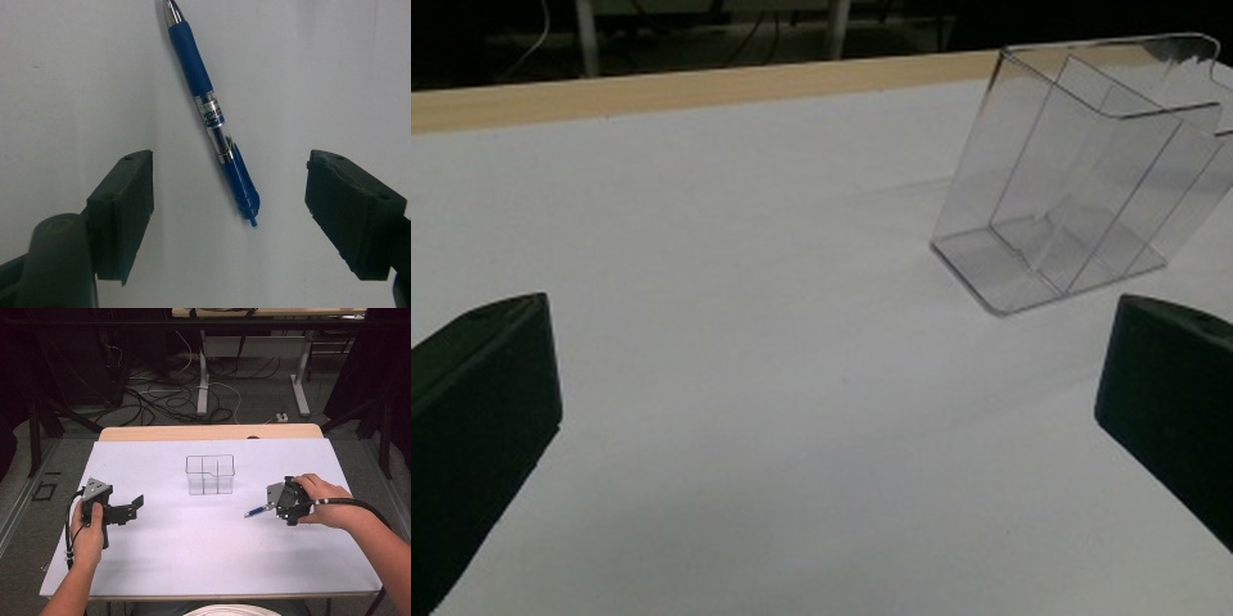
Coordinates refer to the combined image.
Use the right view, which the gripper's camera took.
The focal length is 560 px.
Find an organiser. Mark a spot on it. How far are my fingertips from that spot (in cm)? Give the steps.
Where the fingertips would meet: at (841, 318), depth ~ 11.2 cm
Organiser: at (1095, 165), depth ~ 20.5 cm
Forward = object depth - fingertip depth = 20.5 - 11.2 = 9.3 cm
Right of the fingertips ~ 10.2 cm
Down from the fingertips ~ -5.5 cm
Distance = sqrt(forward**2 + right**2 + down**2) = sqrt(9.3**2 + 10.2**2 + (-5.5)**2) = 14.9 cm
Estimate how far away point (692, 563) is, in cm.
17.3
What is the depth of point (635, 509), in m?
0.183
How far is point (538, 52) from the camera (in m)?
1.694
